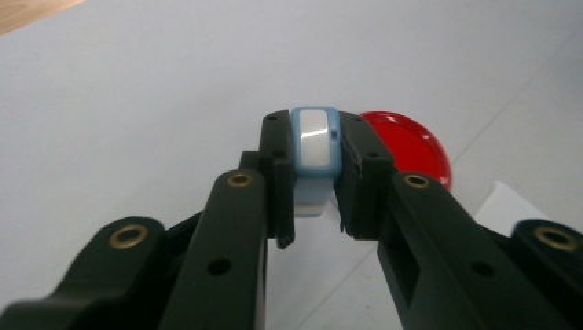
**Can you tell me which is farther away, pixel (99, 290) or pixel (396, 292)?**
Pixel (396, 292) sits farther back.

**Can you tell me which is farther away, pixel (376, 46) or pixel (175, 95)?**
Pixel (376, 46) sits farther back.

**Can you tell me which is farther away, pixel (385, 303) or pixel (549, 106)?**
Pixel (549, 106) sits farther back.

**Check whether the distance from the camera to pixel (378, 25) is below 100 millimeters. (Y/N)**
N

**Estimate the real-world distance between pixel (396, 292) and pixel (549, 106).**
Looks like 243 millimeters.

